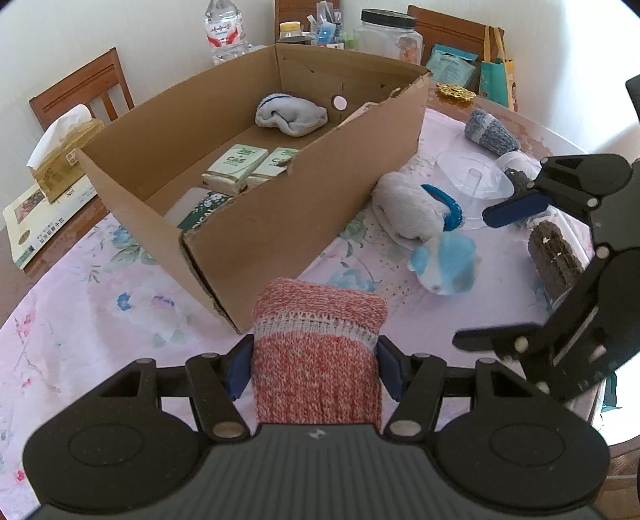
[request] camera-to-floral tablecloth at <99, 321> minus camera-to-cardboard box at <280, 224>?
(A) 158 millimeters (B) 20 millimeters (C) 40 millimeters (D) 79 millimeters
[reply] C
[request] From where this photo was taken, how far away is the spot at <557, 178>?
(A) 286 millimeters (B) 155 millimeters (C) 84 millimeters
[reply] B
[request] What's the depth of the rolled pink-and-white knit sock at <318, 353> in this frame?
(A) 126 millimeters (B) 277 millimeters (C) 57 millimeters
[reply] A
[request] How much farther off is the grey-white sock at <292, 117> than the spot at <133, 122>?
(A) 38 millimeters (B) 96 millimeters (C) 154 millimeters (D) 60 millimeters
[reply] B
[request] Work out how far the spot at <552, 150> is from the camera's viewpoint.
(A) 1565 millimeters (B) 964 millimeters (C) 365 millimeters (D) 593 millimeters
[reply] C
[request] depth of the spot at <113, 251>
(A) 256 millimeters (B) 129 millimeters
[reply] A
